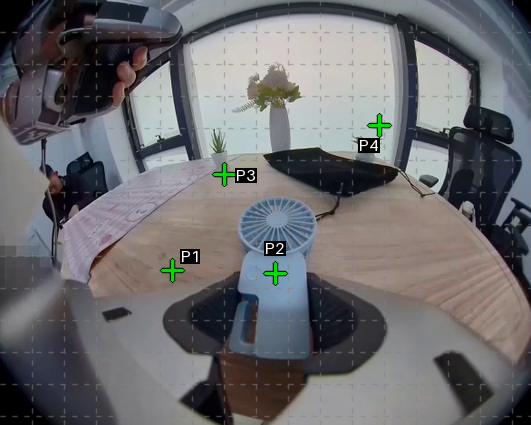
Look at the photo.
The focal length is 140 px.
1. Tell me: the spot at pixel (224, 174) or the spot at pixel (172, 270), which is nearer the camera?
The spot at pixel (172, 270)
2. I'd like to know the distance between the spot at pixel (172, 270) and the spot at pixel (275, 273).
121 mm
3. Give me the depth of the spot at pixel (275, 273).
91 mm
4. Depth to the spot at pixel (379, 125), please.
710 mm
